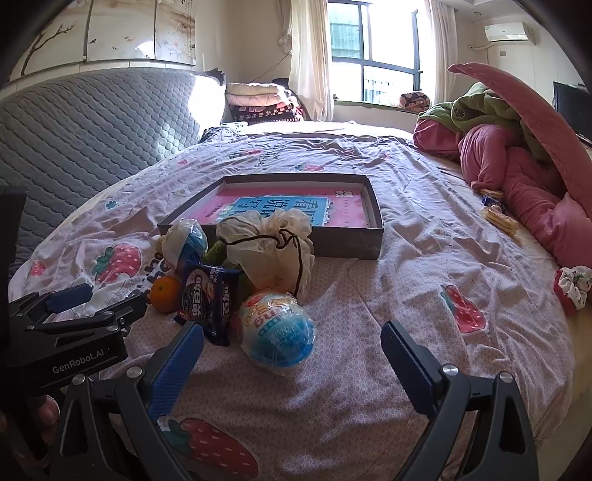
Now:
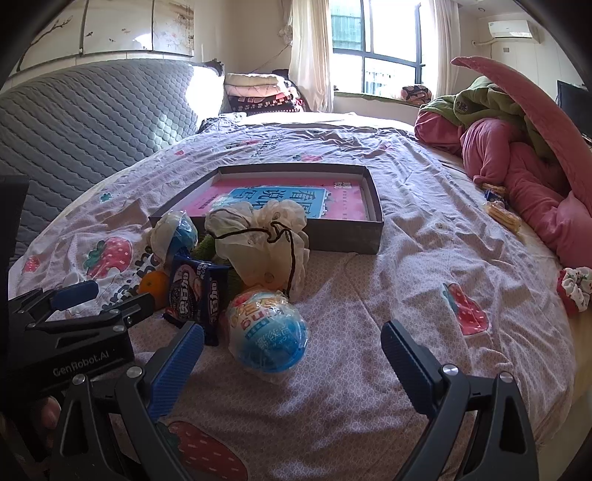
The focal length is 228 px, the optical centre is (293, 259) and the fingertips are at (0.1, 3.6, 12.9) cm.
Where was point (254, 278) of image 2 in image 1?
[264, 281]
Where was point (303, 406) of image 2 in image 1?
[311, 400]
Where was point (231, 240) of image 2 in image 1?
[242, 246]
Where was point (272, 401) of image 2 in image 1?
[282, 395]
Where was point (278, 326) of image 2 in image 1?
[289, 324]
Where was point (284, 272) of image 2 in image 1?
[292, 276]
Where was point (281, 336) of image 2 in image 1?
[291, 333]
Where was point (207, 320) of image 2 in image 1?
[219, 321]
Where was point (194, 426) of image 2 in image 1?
[206, 422]
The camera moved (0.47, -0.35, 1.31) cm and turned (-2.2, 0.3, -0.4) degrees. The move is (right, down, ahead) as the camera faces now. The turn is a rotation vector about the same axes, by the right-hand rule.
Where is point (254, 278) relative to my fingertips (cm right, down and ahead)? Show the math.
Match in image 1: (264, 281)
Lens distortion: small
With the camera's turn undone = (264, 281) rotated by (2.2, -0.3, 0.4) degrees = (263, 272)
Disparity in x = 263 - 254 = 9 px, too small to triangulate
Depth ≈ 16.6 cm
Right of the camera = (x - centre x) · depth / focal length = (254 - 293) · 16.6 / 228 = -2.8 cm
Down from the camera = (y - centre y) · depth / focal length = (278 - 259) · 16.6 / 228 = 1.4 cm
From the fingertips = (right, down, depth) - fingertips = (-2.8, 1.4, 16.6) - (0.1, 3.6, 12.9) = (-2.9, -2.2, 3.7) cm
Between the fingers? no
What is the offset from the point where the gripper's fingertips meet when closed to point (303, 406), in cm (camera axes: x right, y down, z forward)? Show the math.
Match in image 1: (311, 400)
Lens distortion: too large to triangulate
Depth ≈ 12.3 cm
Right of the camera ≈ 0.6 cm
Down from the camera ≈ 9.4 cm
From the fingertips = (right, down, depth) - fingertips = (0.6, 9.4, 12.3) - (0.1, 3.6, 12.9) = (0.5, 5.8, -0.6) cm
Between the fingers? no
